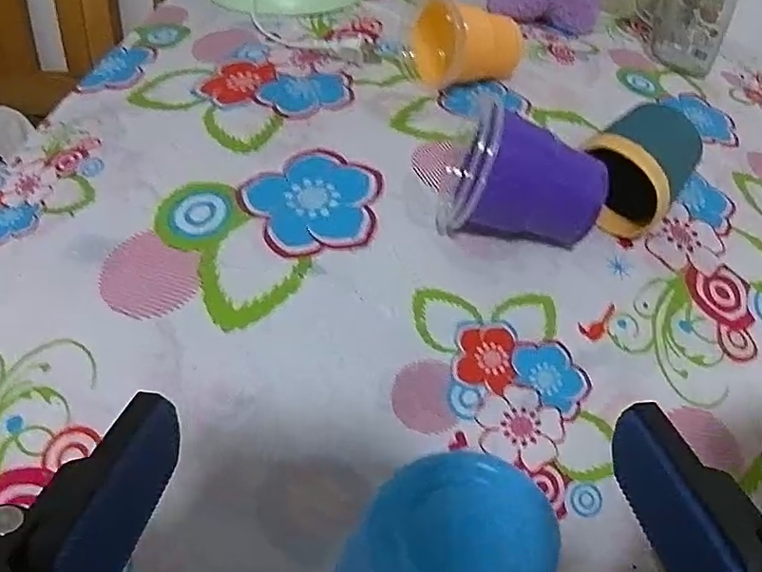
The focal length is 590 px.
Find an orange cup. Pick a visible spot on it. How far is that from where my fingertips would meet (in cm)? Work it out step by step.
Where the fingertips would meet: pixel (389, 390), depth ≈ 13.1 cm
Orange cup: pixel (457, 40), depth ≈ 40.7 cm
Forward = object depth − fingertip depth = 40.7 − 13.1 = 27.6 cm
Right of the fingertips ≈ 4.9 cm
Down from the fingertips ≈ -17.9 cm
Total distance = √(forward² + right² + down²) = √(27.6² + 4.9² + (-17.9)²) = 33.3 cm
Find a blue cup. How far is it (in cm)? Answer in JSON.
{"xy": [451, 555], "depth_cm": 13.1}
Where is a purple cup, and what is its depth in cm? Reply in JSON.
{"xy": [515, 181], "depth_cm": 29.4}
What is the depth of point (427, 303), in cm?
29.6
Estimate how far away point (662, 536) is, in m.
0.087
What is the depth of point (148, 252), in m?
0.299
